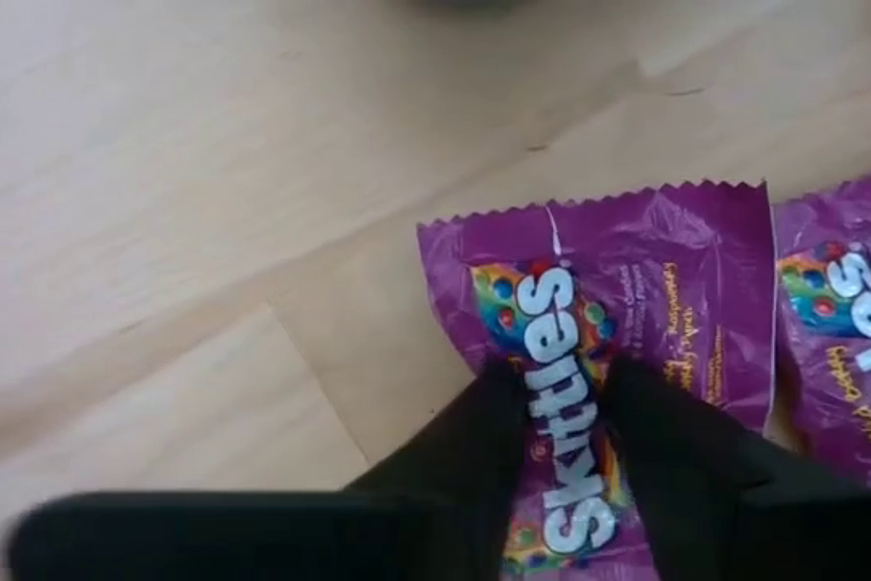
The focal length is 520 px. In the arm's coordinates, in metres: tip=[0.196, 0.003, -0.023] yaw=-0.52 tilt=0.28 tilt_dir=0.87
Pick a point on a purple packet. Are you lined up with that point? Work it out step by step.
Purple packet: at (616, 349)
Spot straight below the gripper: (564, 387)
Offset right in the picture ≈ 0.008 m
Offset up in the picture ≈ 0.010 m
Picture right, in the arm's axes = (cos(yaw), sin(yaw)) = (cos(-0.52), sin(-0.52)) = (0.868, -0.497)
Picture up, in the arm's axes = (-sin(yaw), cos(yaw)) = (0.497, 0.868)
Move = offset right * picture right + offset up * picture up = 0.008 * (0.868, -0.497) + 0.010 * (0.497, 0.868) = (0.012, 0.005) m
Target = tip + move = (0.196, 0.003) + (0.012, 0.005) = (0.208, 0.008) m
Distance to move = sqrt(0.012^2 + 0.005^2) = 0.013 m
Lined up (within 0.02 m)? 0.013 < 0.02, so yes
